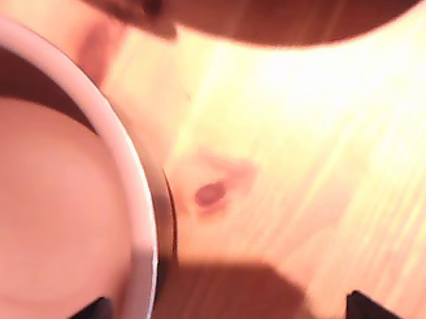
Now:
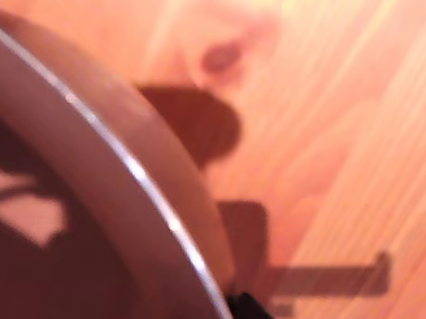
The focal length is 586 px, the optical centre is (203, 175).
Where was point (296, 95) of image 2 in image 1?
[270, 223]
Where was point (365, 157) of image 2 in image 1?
[329, 276]
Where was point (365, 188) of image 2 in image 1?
[331, 303]
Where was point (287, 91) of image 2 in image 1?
[262, 220]
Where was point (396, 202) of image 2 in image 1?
hidden
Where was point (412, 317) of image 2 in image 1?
out of view
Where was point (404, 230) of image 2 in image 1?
out of view
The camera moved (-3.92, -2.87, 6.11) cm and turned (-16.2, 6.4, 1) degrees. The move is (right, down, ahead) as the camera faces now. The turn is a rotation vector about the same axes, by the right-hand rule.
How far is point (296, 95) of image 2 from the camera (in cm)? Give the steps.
Same point in image 1: (270, 223)
Lens distortion: small
With the camera's turn undone = (270, 223) rotated by (16.2, -6.4, -1) degrees = (204, 55)
Parallax in x = 204 - 296 = -92 px
Pixels from centre = 204 - 203 = 1 px
Depth = (focal length * move right - pixels from centre * move ahead) / parallax = (586 * (-3.92) - 1 * 6.11) / (-92) = (-2297.12 - 6.11) / (-92) = -2303.23 / (-92) = 25.0 cm
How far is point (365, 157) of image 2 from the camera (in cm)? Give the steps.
Same point in image 1: (329, 276)
Lens distortion: small
With the camera's turn undone = (329, 276) rotated by (16.2, -6.4, -1) degrees = (261, 107)
Parallax in x = 261 - 365 = -104 px
Pixels from centre = 261 - 203 = 58 px
Depth = (focal length * move right - pixels from centre * move ahead) / parallax = (586 * (-3.92) - 58 * 6.11) / (-104) = (-2297.12 - 354.38) / (-104) = -2651.5 / (-104) = 25.5 cm
